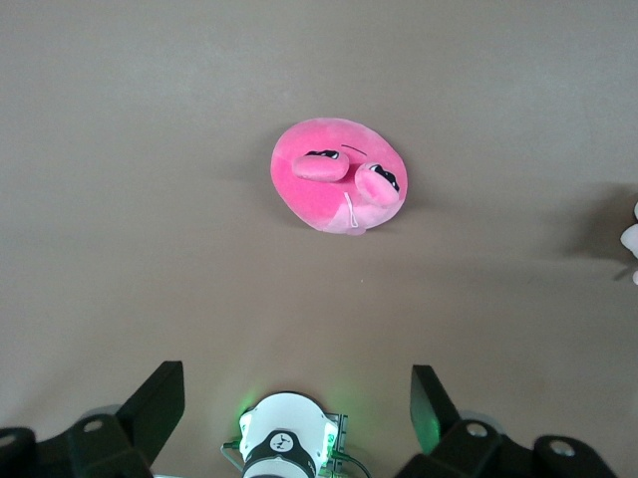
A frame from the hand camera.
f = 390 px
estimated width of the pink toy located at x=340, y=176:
17.1cm
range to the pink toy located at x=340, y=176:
41.4cm
